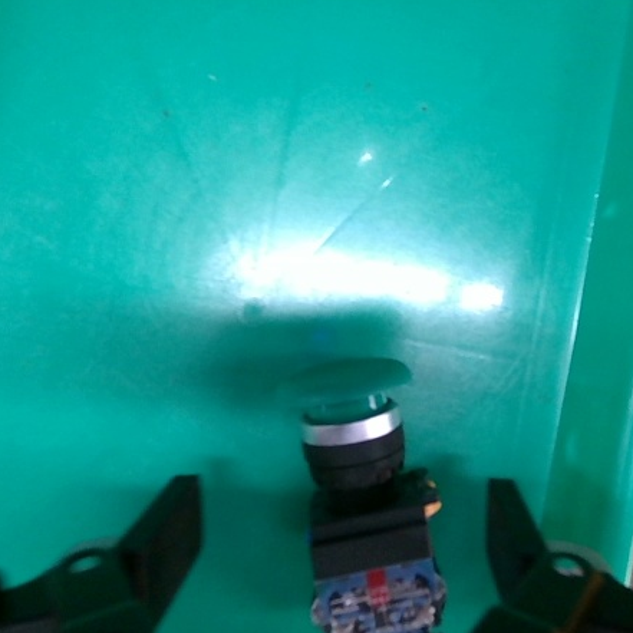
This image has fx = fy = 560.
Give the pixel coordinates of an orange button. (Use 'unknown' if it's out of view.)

unknown

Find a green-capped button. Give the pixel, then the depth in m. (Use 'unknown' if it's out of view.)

[352, 445], 0.149 m

